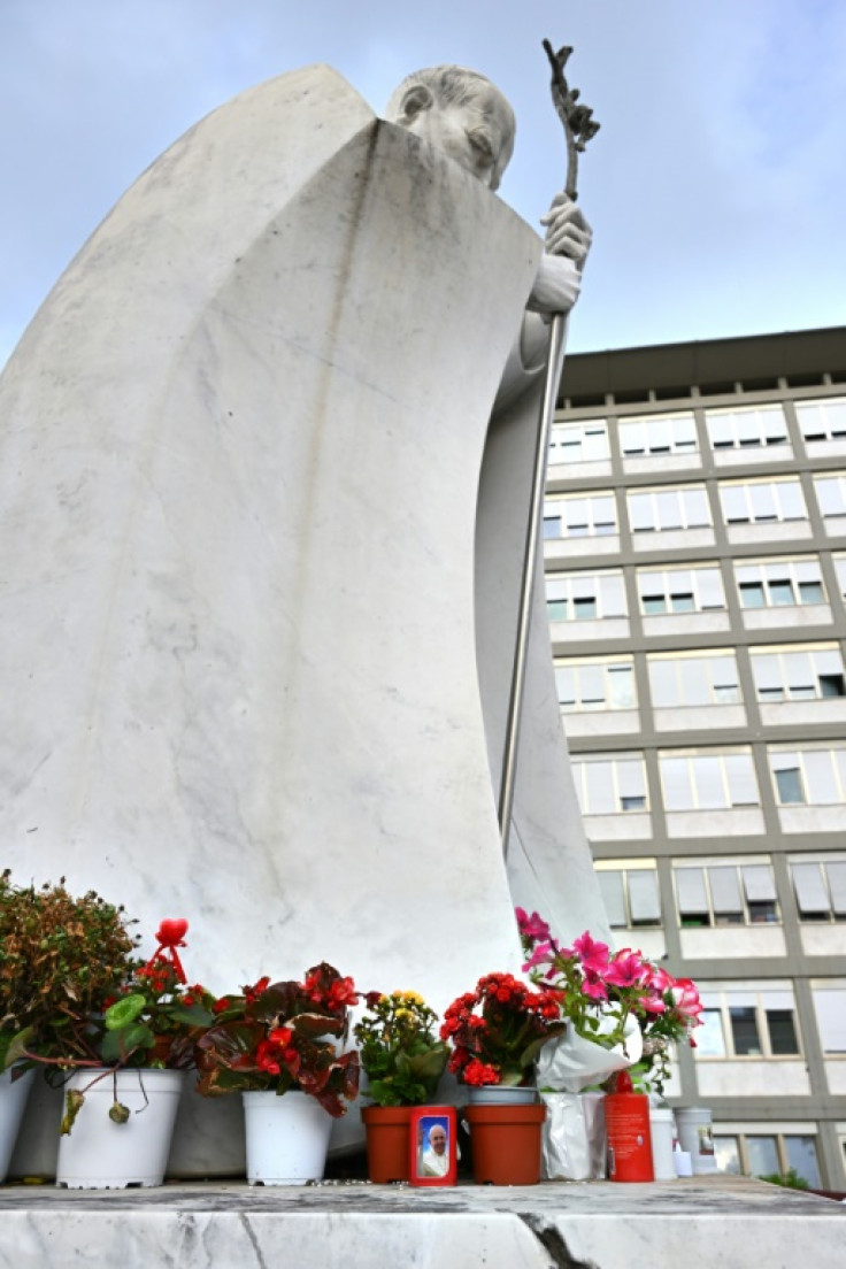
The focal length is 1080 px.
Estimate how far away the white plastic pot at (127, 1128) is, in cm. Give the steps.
Edge pixels: (60, 1127), (174, 1127)
Real span ≈ 18.8 cm
Apparent span = 174 − 60 = 114 px
Depth = focal length × real span ÷ apparent span = 1080 × 18.8 ÷ 114 = 178.1 cm
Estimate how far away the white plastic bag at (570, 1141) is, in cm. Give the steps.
Edge pixels: (574, 1093), (574, 1182)
Real span ≈ 17.4 cm
Apparent span = 1182 − 1093 = 89 px
Depth = focal length × real span ÷ apparent span = 1080 × 17.4 ÷ 89 = 211.1 cm
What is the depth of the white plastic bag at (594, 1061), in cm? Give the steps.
Edge pixels: (537, 1062), (642, 1051)
Real span ≈ 21.0 cm
Apparent span = √((642 − 537)² + (1062 − 1051)²) = 106 px
Depth = focal length × real span ÷ apparent span = 1080 × 21.0 ÷ 106 = 214.0 cm
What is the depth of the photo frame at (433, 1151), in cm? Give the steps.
Edge pixels: (433, 1106), (433, 1186)
Real span ≈ 13.7 cm
Apparent span = 1186 − 1106 = 80 px
Depth = focal length × real span ÷ apparent span = 1080 × 13.7 ÷ 80 = 184.9 cm
